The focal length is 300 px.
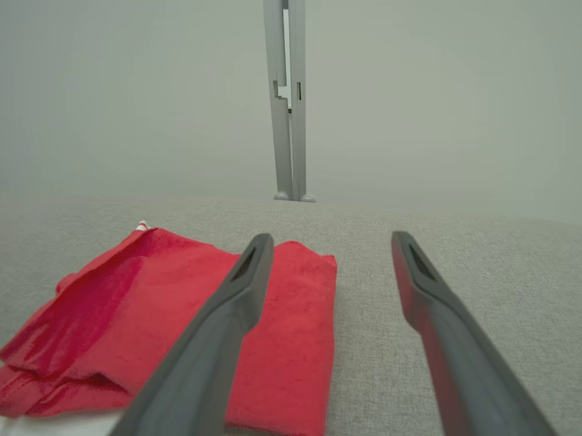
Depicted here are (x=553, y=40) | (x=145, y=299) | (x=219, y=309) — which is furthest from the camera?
(x=553, y=40)

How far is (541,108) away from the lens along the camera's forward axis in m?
0.556

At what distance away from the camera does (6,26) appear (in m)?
0.733

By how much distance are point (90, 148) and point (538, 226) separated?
1024 millimetres

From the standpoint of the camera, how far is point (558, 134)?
57.0 centimetres

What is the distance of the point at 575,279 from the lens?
0.929ft

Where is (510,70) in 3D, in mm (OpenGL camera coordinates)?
(430, 291, -539)

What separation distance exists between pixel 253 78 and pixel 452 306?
69.3 cm

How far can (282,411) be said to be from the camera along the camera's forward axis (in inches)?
6.46

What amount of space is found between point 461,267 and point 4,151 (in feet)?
4.004

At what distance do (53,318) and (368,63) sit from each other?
62.8 cm

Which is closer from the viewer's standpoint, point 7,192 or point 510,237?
point 510,237

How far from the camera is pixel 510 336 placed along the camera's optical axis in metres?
0.226

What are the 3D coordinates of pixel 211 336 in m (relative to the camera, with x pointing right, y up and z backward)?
(-0.018, -0.027, -0.070)

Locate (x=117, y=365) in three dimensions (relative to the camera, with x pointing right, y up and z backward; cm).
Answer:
(-10.2, -8.7, -18.5)

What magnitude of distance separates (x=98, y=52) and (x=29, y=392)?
78.2cm

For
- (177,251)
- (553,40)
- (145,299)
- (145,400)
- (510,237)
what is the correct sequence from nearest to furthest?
(145,400) → (145,299) → (177,251) → (510,237) → (553,40)

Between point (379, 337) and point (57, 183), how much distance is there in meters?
1.058

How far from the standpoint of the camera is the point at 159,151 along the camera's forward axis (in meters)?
0.811

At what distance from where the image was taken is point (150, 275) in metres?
0.237

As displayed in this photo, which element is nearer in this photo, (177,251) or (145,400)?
(145,400)

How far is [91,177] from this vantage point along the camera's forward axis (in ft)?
2.963
